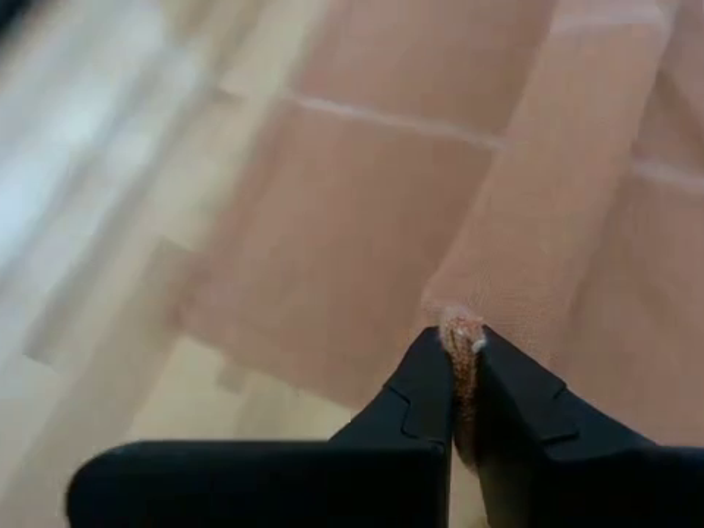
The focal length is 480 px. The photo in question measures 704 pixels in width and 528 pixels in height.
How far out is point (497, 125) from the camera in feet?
0.800

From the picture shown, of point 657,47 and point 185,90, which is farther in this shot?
point 185,90

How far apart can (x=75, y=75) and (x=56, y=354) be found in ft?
0.677

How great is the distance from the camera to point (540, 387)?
7.0 centimetres

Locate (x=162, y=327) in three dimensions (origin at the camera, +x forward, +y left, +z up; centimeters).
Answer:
(25.1, 9.6, -3.2)

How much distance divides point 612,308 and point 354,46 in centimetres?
21.5

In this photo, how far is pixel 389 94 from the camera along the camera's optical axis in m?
0.272

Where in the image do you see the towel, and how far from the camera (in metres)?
(459, 336), 0.096 metres

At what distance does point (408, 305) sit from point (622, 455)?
0.601 ft

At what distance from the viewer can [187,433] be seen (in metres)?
0.225

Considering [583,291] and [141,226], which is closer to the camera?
[583,291]

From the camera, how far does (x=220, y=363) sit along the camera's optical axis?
9.21 inches

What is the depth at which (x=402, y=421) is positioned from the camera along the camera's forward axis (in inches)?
2.49

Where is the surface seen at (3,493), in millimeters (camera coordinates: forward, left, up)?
(239, 163, -108)

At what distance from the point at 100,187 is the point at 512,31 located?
263 millimetres

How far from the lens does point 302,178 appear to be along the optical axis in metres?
0.265

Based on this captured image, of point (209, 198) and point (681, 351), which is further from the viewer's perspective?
point (209, 198)

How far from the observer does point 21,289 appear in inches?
11.33
